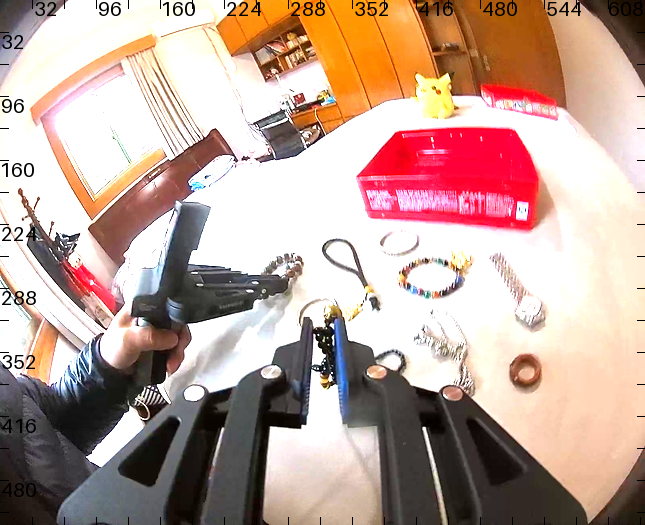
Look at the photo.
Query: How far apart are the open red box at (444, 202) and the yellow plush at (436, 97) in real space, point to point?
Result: 57 cm
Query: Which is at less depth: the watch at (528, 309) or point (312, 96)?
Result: The watch at (528, 309)
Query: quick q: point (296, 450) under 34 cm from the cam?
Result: Yep
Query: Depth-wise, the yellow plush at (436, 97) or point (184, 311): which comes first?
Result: Point (184, 311)
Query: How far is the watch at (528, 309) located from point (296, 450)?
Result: 24 cm
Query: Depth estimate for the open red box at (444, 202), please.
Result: 27 cm
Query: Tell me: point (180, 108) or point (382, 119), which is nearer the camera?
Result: Point (382, 119)
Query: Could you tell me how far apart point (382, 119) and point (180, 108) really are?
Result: 239 cm
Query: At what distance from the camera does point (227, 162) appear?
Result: 216 cm
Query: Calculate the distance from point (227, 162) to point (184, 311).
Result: 239 cm
